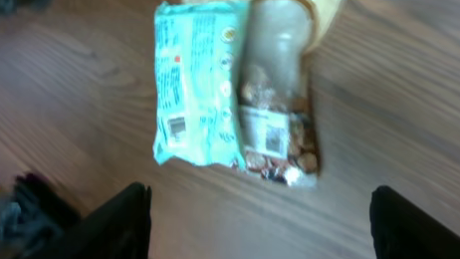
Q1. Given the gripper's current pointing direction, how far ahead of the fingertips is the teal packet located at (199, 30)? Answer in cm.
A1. 15.9 centimetres

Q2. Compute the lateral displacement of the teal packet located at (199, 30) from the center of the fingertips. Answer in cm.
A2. Left 5.2 centimetres

